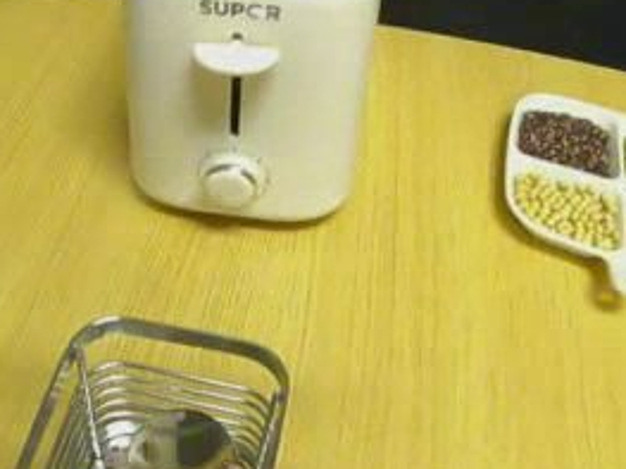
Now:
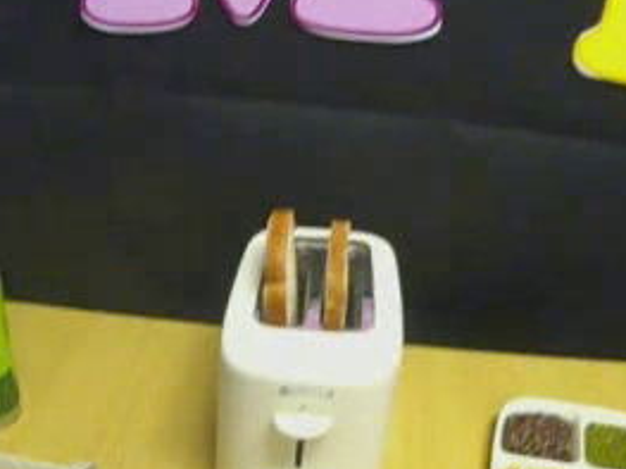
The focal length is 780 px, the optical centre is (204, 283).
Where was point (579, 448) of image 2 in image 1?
[618, 163]
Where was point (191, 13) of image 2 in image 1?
out of view
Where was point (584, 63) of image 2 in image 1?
out of view
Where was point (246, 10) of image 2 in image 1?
out of view
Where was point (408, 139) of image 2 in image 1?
out of view
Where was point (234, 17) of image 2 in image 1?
out of view
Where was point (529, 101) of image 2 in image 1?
out of view
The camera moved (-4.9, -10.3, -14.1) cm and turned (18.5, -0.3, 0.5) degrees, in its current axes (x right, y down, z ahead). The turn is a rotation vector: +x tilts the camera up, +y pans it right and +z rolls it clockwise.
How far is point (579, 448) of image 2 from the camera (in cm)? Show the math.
In image 1: (618, 163)
Lens distortion: too large to triangulate
Estimated depth ≈ 59.4 cm
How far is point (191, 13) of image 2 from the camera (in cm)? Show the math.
In image 1: out of view, so can't triangulate
Estimated depth ≈ 71.7 cm
